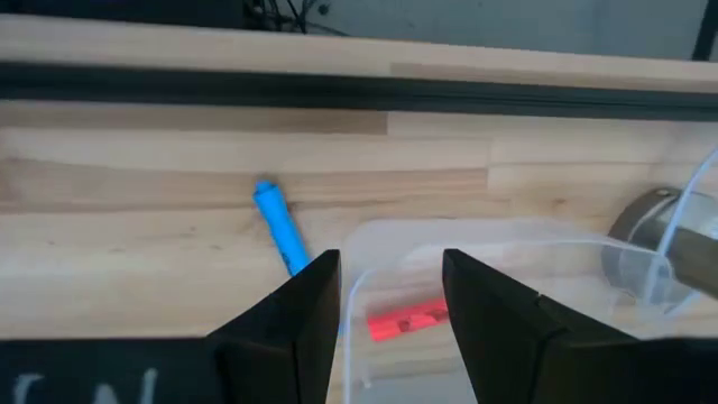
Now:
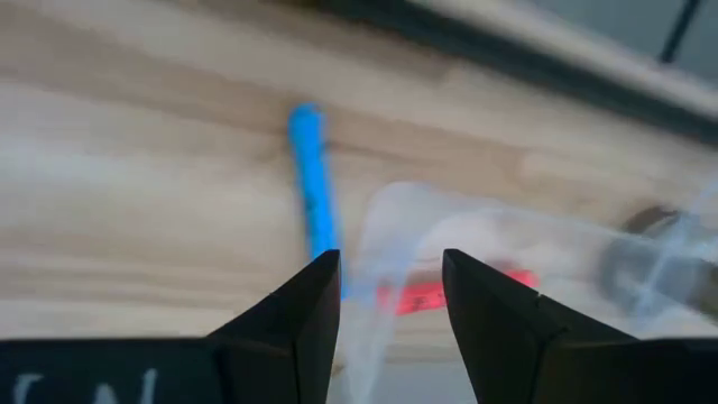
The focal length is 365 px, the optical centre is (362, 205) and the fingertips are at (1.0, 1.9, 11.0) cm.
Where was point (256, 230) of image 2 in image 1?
[249, 286]
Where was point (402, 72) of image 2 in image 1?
[344, 134]
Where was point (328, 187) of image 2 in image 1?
[299, 240]
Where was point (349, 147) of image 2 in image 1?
[314, 204]
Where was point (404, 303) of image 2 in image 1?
[390, 327]
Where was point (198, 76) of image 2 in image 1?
[177, 177]
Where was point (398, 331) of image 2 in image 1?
[388, 352]
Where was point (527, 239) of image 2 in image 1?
[510, 247]
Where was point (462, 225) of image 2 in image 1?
[438, 244]
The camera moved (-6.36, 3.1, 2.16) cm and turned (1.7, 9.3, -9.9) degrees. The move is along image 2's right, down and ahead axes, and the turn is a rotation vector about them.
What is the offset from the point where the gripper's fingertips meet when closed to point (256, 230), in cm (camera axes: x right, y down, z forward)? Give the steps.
In image 1: (249, 286)
Lens distortion: small
With the camera's turn undone = (249, 286) rotated by (-1.7, -9.3, 9.9) degrees = (165, 276)
Disparity in x = 165 - 256 = -91 px
Pixels from centre = 165 - 362 = -197 px
Depth = (focal length * move right - pixels from centre * move ahead) / disparity = (365 * (-6.36) - (-197) * 2.16) / (-91) = (-2321.4 - (-425.52)) / (-91) = -1895.88 / (-91) = 20.8 cm
Right of the camera = (x - centre x) * depth / focal length = (256 - 362) * 20.8 / 365 = -6.0 cm
Down from the camera = (y - centre y) * depth / focal length = (230 - 205) * 20.8 / 365 = 1.4 cm
From the fingertips = (right, down, depth) - fingertips = (-6.0, 1.4, 20.8) - (1.0, 1.9, 11.0) = (-7.0, -0.5, 9.8) cm
Between the fingers? no
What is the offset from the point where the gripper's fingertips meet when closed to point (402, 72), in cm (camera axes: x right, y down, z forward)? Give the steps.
In image 1: (344, 134)
Lens distortion: small
With the camera's turn undone = (344, 134) rotated by (-1.7, -9.3, 9.9) degrees = (296, 137)
Disparity in x = 296 - 402 = -106 px
Pixels from centre = 296 - 362 = -66 px
Depth = (focal length * move right - pixels from centre * move ahead) / disparity = (365 * (-6.36) - (-66) * 2.16) / (-106) = (-2321.4 - (-142.56)) / (-106) = -2178.84 / (-106) = 20.6 cm
Right of the camera = (x - centre x) * depth / focal length = (402 - 362) * 20.6 / 365 = 2.3 cm
Down from the camera = (y - centre y) * depth / focal length = (72 - 205) * 20.6 / 365 = -7.5 cm
From the fingertips = (right, down, depth) - fingertips = (2.3, -7.5, 20.6) - (1.0, 1.9, 11.0) = (1.3, -9.4, 9.6) cm
Between the fingers? no
